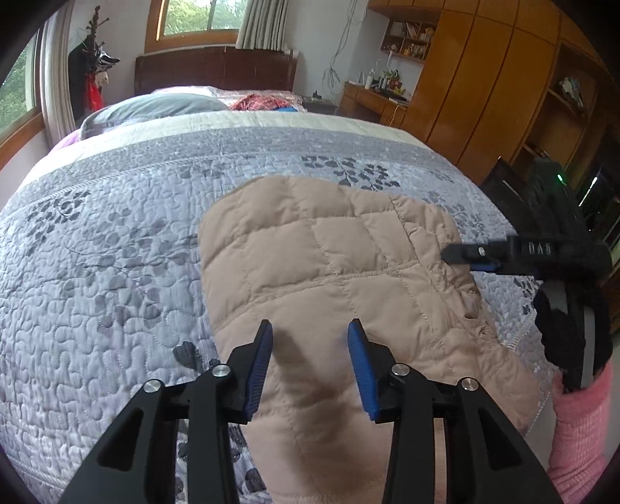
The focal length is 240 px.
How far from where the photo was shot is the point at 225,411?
0.06m

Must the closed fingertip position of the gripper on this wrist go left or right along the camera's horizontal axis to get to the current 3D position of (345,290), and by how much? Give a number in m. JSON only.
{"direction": "right", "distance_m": 0.023}

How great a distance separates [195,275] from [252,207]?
0.348ft

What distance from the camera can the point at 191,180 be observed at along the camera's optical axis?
0.33 metres

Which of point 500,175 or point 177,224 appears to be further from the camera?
point 500,175

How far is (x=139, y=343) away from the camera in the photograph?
0.17m

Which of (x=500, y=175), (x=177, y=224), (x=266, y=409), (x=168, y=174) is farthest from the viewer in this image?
(x=500, y=175)

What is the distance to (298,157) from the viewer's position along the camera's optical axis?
0.42 m

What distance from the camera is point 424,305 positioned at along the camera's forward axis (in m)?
0.15

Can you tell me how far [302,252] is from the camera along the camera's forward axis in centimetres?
16.1

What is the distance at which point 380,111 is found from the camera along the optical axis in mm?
1955

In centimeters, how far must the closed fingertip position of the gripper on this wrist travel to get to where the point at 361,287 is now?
4.6

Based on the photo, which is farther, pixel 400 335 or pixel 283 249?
pixel 283 249

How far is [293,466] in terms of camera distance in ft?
0.31

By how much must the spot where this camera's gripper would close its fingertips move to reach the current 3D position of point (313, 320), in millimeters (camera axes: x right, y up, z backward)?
(2, 2, -7)

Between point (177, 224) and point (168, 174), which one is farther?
point (168, 174)

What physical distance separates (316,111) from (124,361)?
104.67 inches

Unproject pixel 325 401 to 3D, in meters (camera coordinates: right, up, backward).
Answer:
(0.008, -0.075, -0.114)

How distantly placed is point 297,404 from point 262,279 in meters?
0.08

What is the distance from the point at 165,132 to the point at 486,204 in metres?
0.91

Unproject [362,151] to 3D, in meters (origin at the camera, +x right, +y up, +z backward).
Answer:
(0.127, 0.274, -0.522)

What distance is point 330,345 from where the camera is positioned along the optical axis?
0.424 ft

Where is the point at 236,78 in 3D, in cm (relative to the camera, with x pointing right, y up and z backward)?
(-76.5, 193.9, -183.2)

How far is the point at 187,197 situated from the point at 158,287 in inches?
6.04

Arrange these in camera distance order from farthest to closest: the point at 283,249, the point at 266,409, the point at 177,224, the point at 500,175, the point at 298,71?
the point at 298,71 → the point at 500,175 → the point at 177,224 → the point at 283,249 → the point at 266,409

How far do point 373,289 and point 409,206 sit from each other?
0.10 metres

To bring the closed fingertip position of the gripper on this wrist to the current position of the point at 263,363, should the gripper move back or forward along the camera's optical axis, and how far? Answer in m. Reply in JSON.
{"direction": "back", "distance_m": 0.034}
